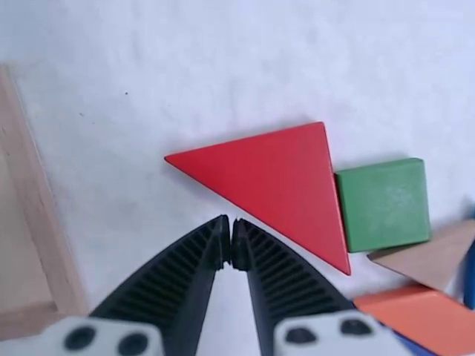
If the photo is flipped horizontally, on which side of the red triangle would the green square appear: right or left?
left
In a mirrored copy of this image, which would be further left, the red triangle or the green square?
the green square
